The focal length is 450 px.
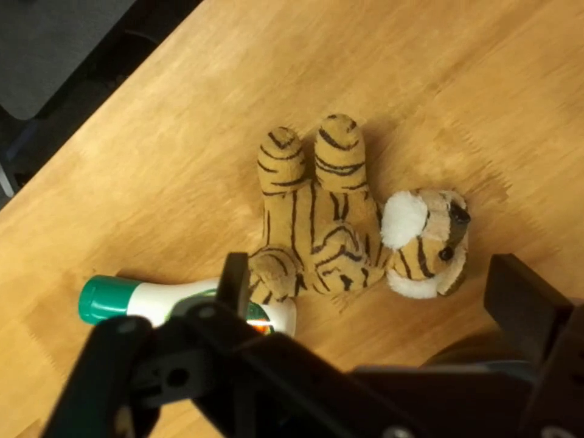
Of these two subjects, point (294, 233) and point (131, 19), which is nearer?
point (294, 233)

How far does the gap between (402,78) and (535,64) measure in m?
0.075

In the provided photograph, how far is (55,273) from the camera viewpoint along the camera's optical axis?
34.9 centimetres

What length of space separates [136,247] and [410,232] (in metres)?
0.203

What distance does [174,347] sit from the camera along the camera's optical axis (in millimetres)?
110

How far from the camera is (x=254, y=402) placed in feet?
0.318

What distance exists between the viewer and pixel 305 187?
0.267 metres

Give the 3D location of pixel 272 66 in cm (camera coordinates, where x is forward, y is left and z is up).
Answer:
(29.4, 1.3, 10.0)

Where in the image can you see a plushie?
[322,231]

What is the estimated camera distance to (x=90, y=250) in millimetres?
340

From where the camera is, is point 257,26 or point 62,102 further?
point 62,102

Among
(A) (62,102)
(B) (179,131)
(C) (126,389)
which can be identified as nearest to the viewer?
(C) (126,389)

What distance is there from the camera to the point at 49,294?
1.158 feet

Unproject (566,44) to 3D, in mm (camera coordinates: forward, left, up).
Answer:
(259, -157, 100)

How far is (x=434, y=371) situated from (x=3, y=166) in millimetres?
1335

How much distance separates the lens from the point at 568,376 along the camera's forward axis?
8.6 cm

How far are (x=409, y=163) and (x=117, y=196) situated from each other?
209 millimetres

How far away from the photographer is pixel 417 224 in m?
0.231
